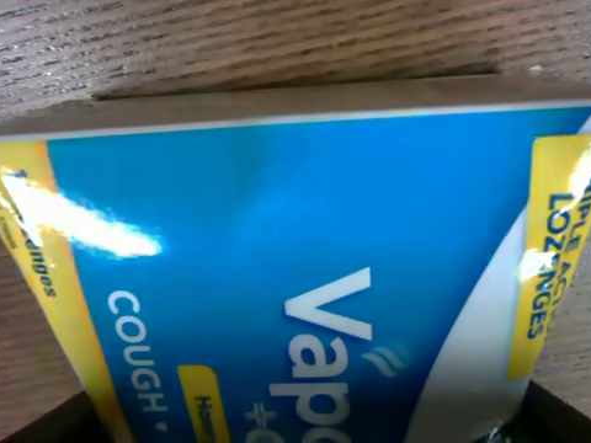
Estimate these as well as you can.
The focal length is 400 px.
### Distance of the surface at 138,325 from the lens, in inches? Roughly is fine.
Looks like 2 inches.

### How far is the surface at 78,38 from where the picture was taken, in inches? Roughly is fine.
It's 3 inches away.

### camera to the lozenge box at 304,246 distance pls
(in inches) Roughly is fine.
That's 2 inches.

